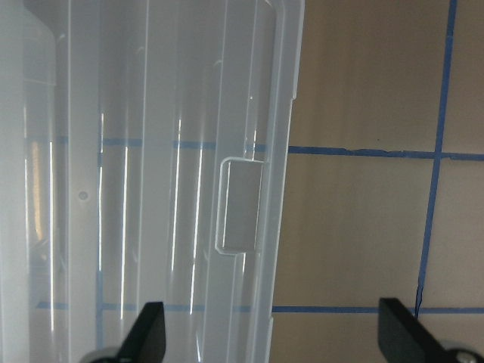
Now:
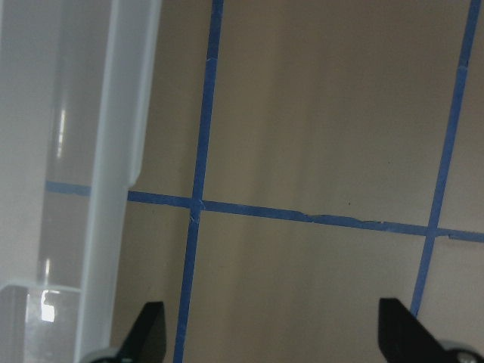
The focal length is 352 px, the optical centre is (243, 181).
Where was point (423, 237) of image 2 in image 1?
[432, 160]
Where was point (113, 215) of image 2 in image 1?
[214, 161]
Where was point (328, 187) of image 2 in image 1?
[362, 129]
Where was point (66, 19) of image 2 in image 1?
[177, 26]
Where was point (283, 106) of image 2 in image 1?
[327, 74]
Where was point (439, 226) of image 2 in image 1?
[443, 151]
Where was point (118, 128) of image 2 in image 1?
[215, 99]
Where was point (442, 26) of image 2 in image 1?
[432, 9]
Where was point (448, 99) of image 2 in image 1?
[441, 60]
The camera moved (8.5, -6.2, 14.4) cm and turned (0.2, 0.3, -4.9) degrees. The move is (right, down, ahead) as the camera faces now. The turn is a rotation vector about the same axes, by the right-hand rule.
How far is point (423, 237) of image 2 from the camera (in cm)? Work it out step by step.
Same point in image 1: (432, 160)
Lens distortion: small
With the camera's turn undone = (432, 160) rotated by (-0.2, -0.3, 4.9) degrees = (431, 177)
Disparity in y = 177 - 237 = -60 px
Pixels from centre = 177 - 181 = -4 px
Depth = (focal length × move down - pixels from centre × move ahead) / disparity = (352 × (-6.2) - (-4) × 14.4) / (-60) = (-2182.4 - (-57.6)) / (-60) = -2124.8 / (-60) = 35.4 cm
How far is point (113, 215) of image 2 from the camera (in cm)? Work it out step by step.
Same point in image 1: (214, 161)
Lens distortion: small
With the camera's turn undone = (214, 161) rotated by (-0.2, -0.3, 4.9) degrees = (214, 160)
Disparity in x = 214 - 113 = 101 px
Pixels from centre = 214 - 243 = -29 px
Depth = (focal length × move right - pixels from centre × move ahead) / disparity = (352 × 8.5 - (-29) × 14.4) / 101 = (2992 - (-417.6)) / 101 = 3409.6 / 101 = 33.8 cm
